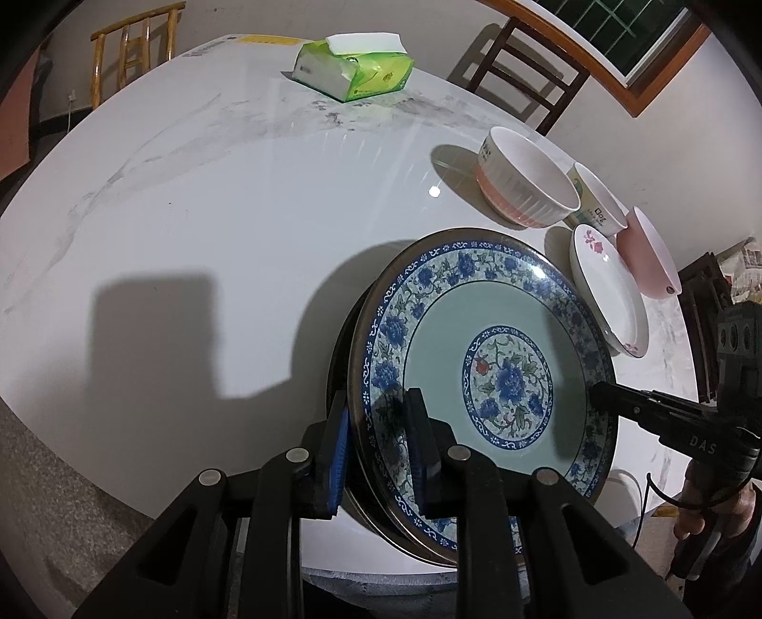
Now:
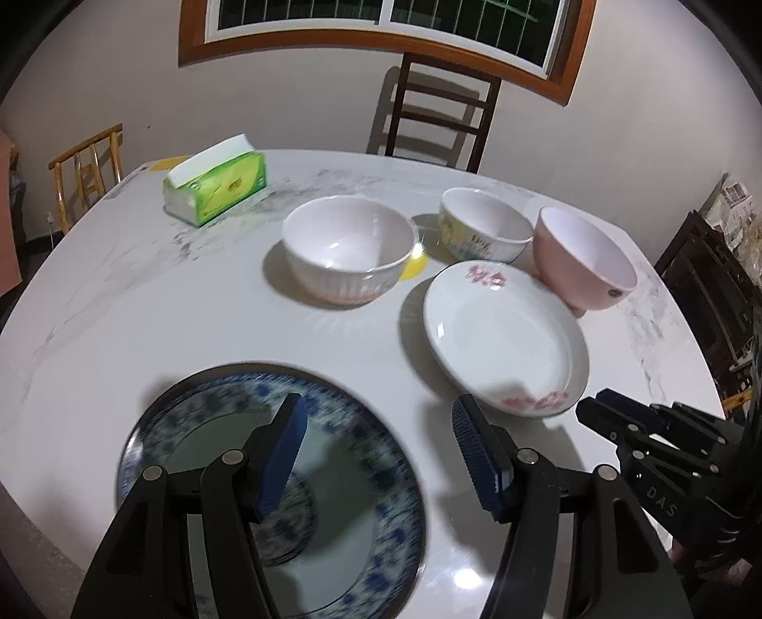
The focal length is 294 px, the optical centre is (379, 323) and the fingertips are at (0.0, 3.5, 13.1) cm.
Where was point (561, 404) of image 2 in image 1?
[636, 353]
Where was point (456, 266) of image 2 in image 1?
[582, 226]
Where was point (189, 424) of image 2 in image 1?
[442, 285]
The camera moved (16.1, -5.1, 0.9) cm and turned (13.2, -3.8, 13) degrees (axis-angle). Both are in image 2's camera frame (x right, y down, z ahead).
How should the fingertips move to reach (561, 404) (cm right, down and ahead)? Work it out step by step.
In image 1: (636, 353)
Lens distortion: too large to triangulate
Estimated depth ≈ 19.9 cm
Right of the camera ≈ 14.8 cm
Down from the camera ≈ 6.6 cm
From the fingertips = (right, down, depth) − fingertips = (14.8, 6.6, 19.9) − (0.0, 3.5, 13.1) = (14.8, 3.1, 6.8) cm
Would closing now pinch that exact spot? no
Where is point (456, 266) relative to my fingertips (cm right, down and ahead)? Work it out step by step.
In image 1: (582, 226)
Lens distortion: too large to triangulate
Estimated depth ≈ 27.5 cm
Right of the camera ≈ 7.4 cm
Down from the camera ≈ -5.5 cm
From the fingertips = (right, down, depth) − fingertips = (7.4, -5.5, 27.5) − (0.0, 3.5, 13.1) = (7.4, -9.0, 14.4) cm
Would closing now pinch that exact spot? no
